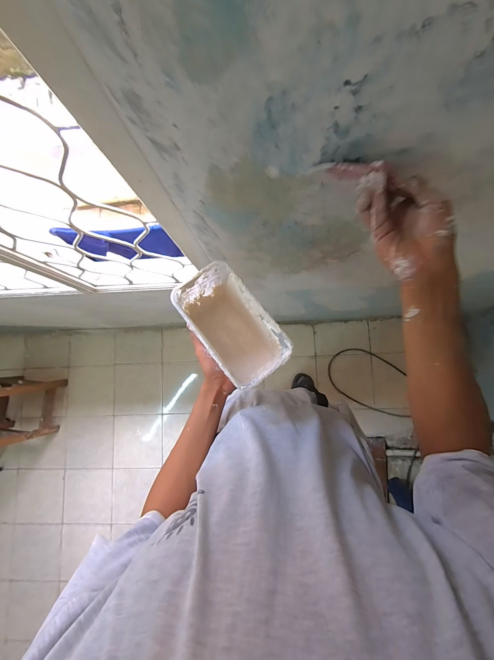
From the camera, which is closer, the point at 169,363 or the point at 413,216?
the point at 413,216

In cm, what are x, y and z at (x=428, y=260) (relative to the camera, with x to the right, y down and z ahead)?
(20.2, -7.7, 30.7)

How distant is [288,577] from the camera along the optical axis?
0.648 ft

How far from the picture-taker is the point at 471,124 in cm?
29.2

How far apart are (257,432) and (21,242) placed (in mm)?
707

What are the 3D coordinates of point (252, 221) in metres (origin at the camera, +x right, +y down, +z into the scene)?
(0.009, -0.193, 0.488)

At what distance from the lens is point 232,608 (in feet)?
0.579

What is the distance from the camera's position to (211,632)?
0.545 ft

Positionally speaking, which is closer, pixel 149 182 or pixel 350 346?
pixel 149 182

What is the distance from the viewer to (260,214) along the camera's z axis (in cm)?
46.7

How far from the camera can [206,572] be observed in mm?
200

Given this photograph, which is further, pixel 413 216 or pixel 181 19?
pixel 413 216

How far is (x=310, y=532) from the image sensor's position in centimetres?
24.2

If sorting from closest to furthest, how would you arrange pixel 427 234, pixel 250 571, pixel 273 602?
pixel 273 602, pixel 250 571, pixel 427 234

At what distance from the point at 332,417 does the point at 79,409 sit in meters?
1.710

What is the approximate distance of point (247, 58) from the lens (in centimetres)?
22.6

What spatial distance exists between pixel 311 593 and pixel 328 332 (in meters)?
1.511

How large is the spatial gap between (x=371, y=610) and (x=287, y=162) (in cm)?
42.9

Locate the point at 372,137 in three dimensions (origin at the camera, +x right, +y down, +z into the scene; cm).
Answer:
(14.2, -21.7, 31.0)

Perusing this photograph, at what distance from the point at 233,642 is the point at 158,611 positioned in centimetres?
5.7

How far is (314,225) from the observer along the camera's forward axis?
0.510 metres

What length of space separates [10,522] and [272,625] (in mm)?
2231

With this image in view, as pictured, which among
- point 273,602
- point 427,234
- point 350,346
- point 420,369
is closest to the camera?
point 273,602
